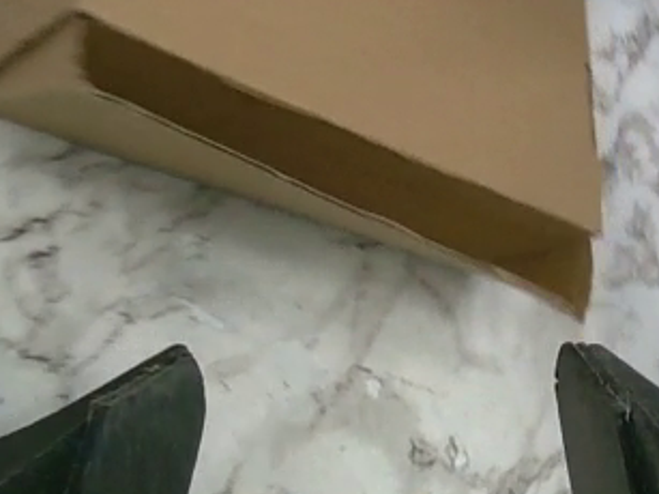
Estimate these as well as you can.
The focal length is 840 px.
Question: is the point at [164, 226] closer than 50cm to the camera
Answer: Yep

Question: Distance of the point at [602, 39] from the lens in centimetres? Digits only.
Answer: 41.6

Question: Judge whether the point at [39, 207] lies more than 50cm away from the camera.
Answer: Nope

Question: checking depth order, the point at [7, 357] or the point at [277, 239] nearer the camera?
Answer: point at [7, 357]

